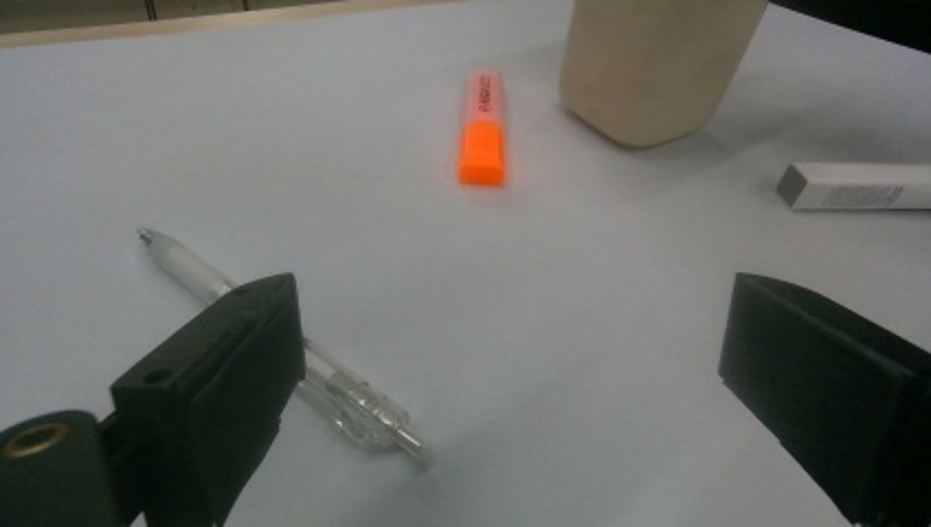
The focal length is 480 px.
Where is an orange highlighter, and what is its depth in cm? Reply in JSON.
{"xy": [484, 165], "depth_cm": 23.9}
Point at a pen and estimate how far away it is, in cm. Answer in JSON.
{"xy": [367, 416], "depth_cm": 15.0}
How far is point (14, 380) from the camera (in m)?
0.151
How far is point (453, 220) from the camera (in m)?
0.224
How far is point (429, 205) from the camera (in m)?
0.231
